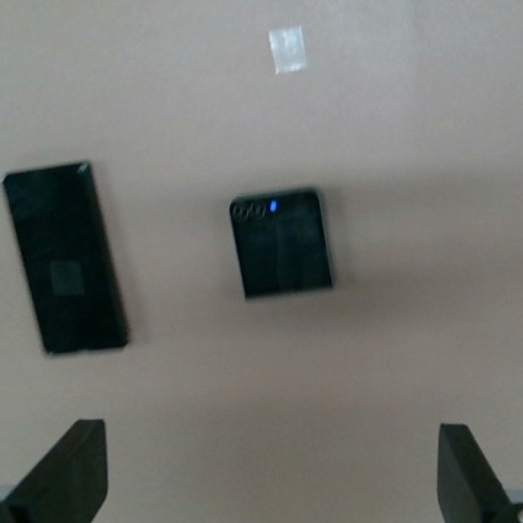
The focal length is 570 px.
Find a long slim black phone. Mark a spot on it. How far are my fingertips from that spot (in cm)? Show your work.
Where the fingertips would meet: pixel (274, 435), depth ≈ 16.4 cm
Long slim black phone: pixel (54, 209), depth ≈ 44.4 cm
Forward = object depth - fingertip depth = 44.4 - 16.4 = 28.0 cm
Right of the fingertips ≈ -19.2 cm
Down from the fingertips ≈ -7.2 cm
Total distance = √(forward² + right² + down²) = √(28.0² + (-19.2)² + (-7.2)²) = 34.7 cm
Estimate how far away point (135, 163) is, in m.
0.44
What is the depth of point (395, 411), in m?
0.47
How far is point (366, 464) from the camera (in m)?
0.49
